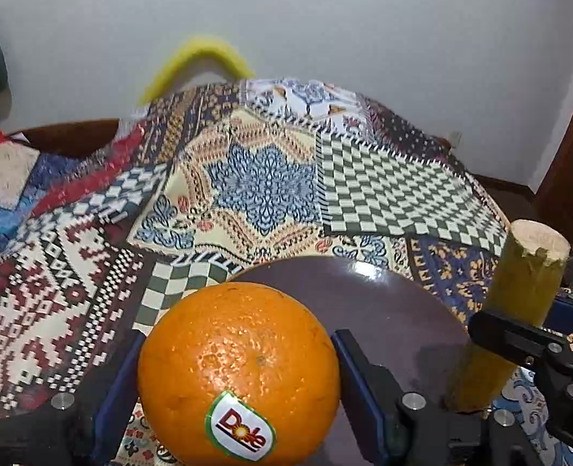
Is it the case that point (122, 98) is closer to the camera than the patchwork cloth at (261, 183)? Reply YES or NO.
NO
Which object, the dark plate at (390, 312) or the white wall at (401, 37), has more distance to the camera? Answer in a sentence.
Comparing how far the dark plate at (390, 312) and the white wall at (401, 37) are from the camera, the farther is the white wall.
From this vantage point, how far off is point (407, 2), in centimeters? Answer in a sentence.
From where the picture was taken, point (407, 2) is about 105.1 centimeters away.
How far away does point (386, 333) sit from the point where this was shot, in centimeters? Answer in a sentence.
Point (386, 333) sits 21.4 centimeters from the camera.
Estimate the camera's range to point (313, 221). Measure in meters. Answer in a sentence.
From the lens, point (313, 221) is about 0.313 meters away.
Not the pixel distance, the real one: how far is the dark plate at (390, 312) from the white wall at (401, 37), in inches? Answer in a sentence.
The white wall at (401, 37) lies at a distance from the dark plate at (390, 312) of about 53.1 inches.
